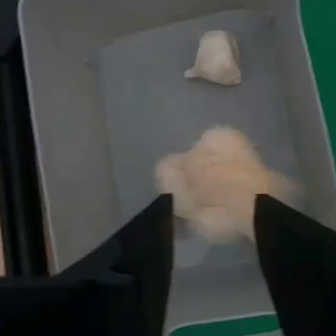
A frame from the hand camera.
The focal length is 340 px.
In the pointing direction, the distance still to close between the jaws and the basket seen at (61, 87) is 10.1 cm.
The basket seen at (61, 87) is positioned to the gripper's left.
